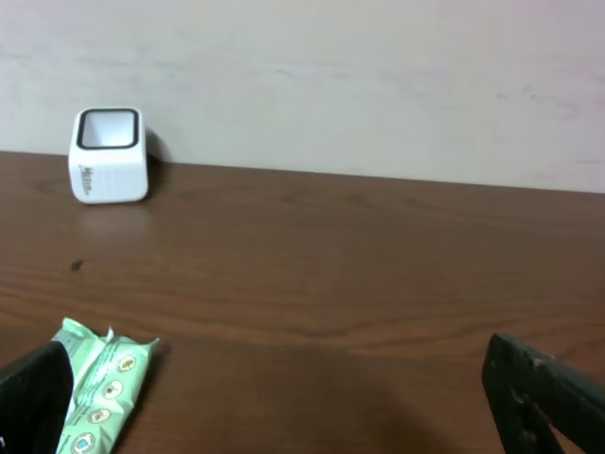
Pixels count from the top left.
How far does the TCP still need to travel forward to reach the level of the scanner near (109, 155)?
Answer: 394 mm
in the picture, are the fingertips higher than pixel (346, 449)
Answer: Yes
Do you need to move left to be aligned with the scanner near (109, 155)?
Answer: Yes
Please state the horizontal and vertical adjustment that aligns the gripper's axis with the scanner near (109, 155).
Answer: 190 mm left, 53 mm down
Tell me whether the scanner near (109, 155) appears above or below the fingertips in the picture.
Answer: Above
